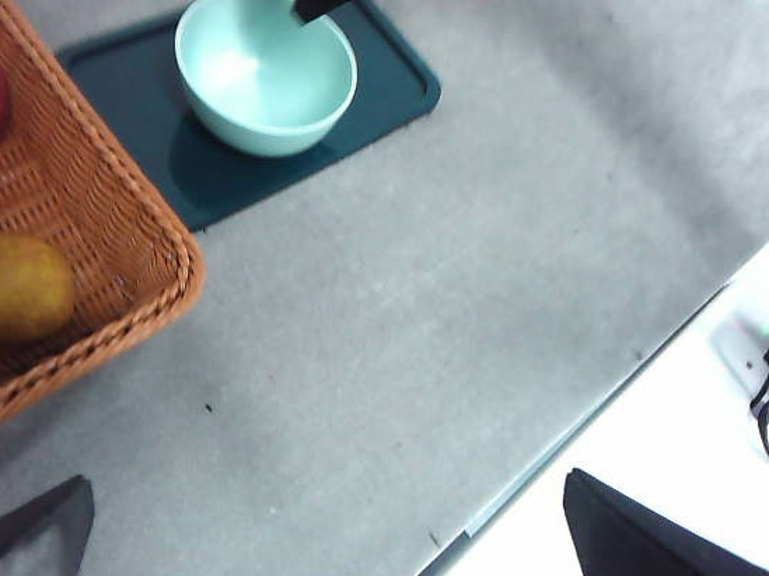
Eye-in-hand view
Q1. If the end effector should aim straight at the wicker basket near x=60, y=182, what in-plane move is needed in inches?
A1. Shift it 6.6 inches left and 0.9 inches up.

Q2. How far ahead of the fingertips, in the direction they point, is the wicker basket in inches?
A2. 11.7 inches ahead.

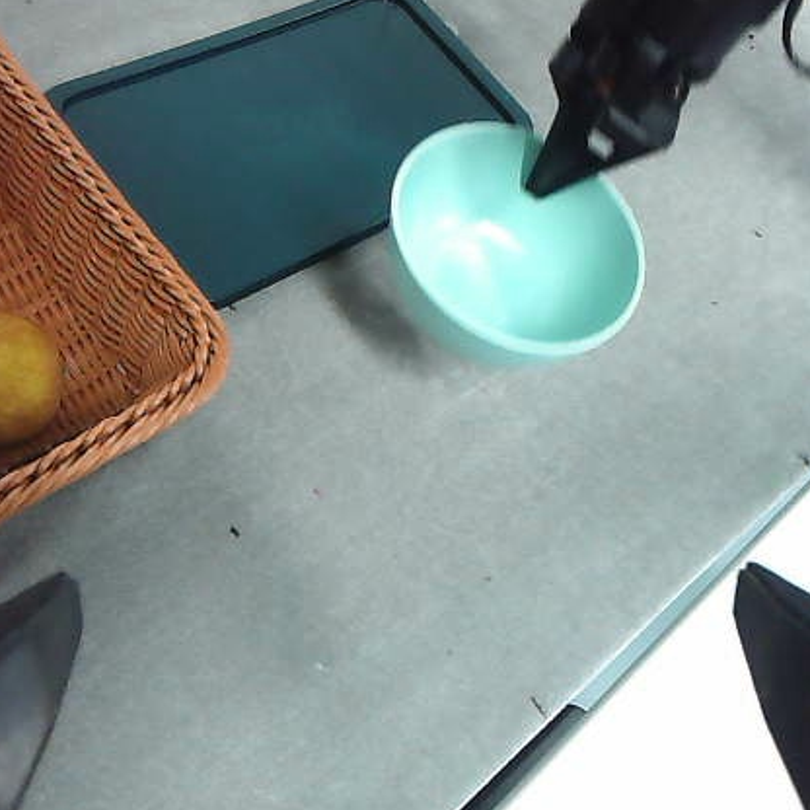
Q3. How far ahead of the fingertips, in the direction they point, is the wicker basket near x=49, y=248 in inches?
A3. 12.7 inches ahead.

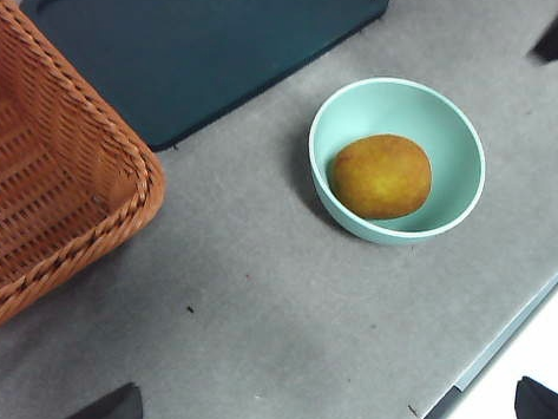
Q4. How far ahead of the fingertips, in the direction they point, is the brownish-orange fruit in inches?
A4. 9.8 inches ahead.

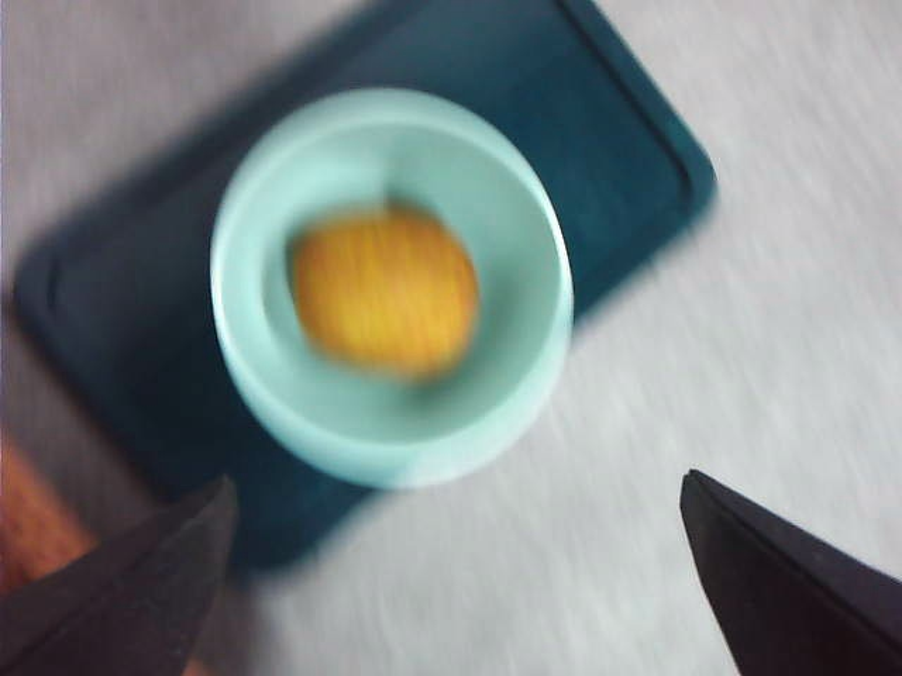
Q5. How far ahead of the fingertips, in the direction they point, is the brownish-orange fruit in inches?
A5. 4.5 inches ahead.

